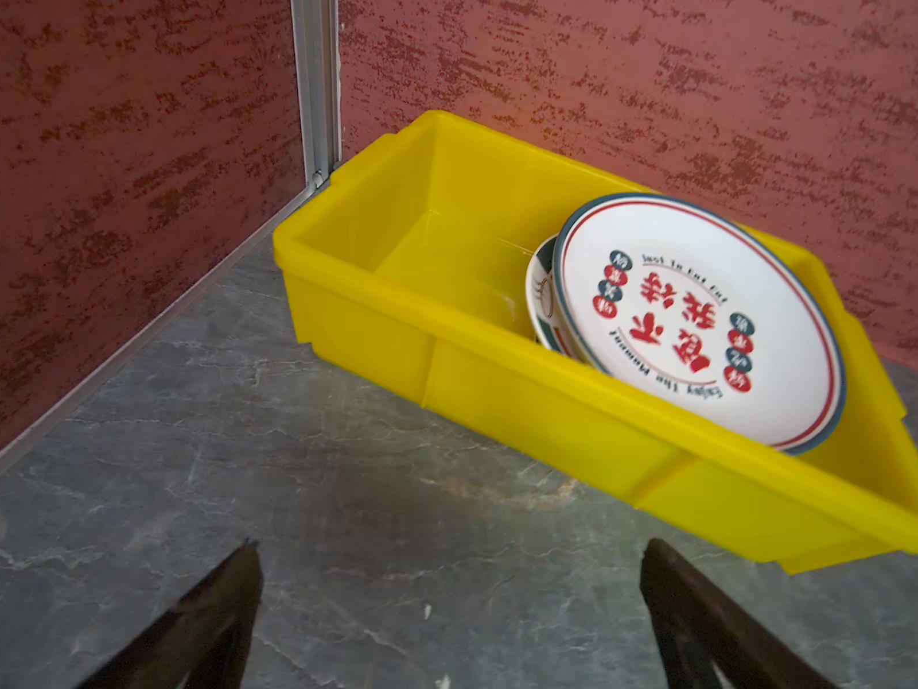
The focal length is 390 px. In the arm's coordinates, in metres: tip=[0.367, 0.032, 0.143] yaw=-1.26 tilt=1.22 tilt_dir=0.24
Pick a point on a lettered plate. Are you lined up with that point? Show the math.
Lettered plate: at (691, 314)
Where the gripper would land if it went straight down: (398, 649)
Error right in the picture ≈ 0.188 m
Error up in the picture ≈ 0.175 m
Picture right, in the arm's axes = (cos(yaw), sin(yaw)) = (cos(-1.26), sin(-1.26)) = (0.306, -0.952)
Picture up, in the arm's axes = (-sin(yaw), cos(yaw)) = (0.952, 0.306)
Move = error right × picture right + error up × picture up = 0.188 × (0.306, -0.952) + 0.175 × (0.952, 0.306) = (0.224, -0.125) m
New position = tip + move = (0.367, 0.032) + (0.224, -0.125) = (0.591, -0.093) m
Distance to move = √(0.224² + (-0.125)²) = 0.257 m
Lined up (within 0.02 m)? 0.257 ≥ 0.02, so no
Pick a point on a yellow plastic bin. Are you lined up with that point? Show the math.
Yellow plastic bin: at (404, 254)
Where the gripper would land if it went straight down: (398, 649)
Error right in the picture ≈ -0.019 m
Error up in the picture ≈ 0.285 m
Picture right, in the arm's axes = (cos(yaw), sin(yaw)) = (cos(-1.26), sin(-1.26)) = (0.306, -0.952)
Picture up, in the arm's axes = (-sin(yaw), cos(yaw)) = (0.952, 0.306)
Move = error right × picture right + error up × picture up = -0.019 × (0.306, -0.952) + 0.285 × (0.952, 0.306) = (0.266, 0.105) m
New position = tip + move = (0.367, 0.032) + (0.266, 0.105) = (0.633, 0.137) m
Distance to move = √(0.266² + 0.105²) = 0.286 m
Lined up (within 0.02 m)? 0.286 ≥ 0.02, so no
